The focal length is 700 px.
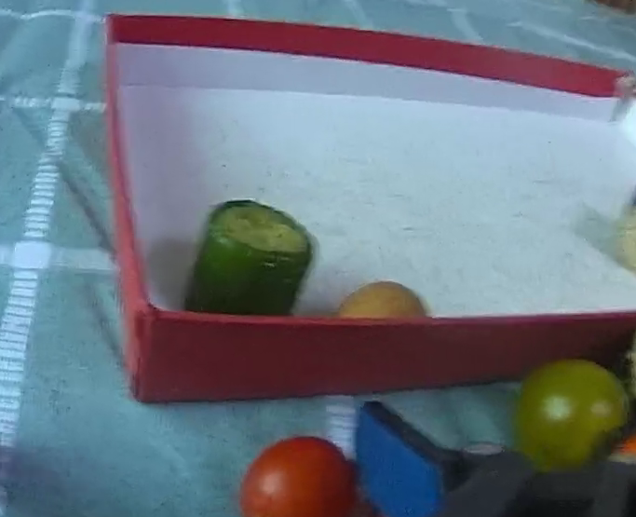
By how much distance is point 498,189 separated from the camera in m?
0.304

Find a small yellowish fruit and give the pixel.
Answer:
[383,301]

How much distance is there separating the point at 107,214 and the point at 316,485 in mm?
128

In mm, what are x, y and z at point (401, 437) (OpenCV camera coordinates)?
(16, 33, 127)

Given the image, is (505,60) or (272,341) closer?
(272,341)

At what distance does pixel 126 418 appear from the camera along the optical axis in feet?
0.550

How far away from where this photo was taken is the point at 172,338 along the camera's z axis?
156mm

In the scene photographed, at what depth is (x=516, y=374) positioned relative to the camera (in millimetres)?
205

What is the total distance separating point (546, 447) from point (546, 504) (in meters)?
0.089

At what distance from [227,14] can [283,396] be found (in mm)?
294

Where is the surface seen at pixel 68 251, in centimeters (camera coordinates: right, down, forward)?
(-7.9, -0.2, 20.9)

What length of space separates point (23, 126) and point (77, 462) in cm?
16.0

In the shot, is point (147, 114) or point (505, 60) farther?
point (505, 60)

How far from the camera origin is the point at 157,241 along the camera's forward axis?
221 millimetres

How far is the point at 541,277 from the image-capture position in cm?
26.0

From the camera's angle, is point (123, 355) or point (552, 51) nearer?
point (123, 355)

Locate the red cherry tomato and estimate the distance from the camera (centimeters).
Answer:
(299,494), 14.5 centimeters

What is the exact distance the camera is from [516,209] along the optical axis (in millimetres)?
296

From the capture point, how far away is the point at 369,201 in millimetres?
268
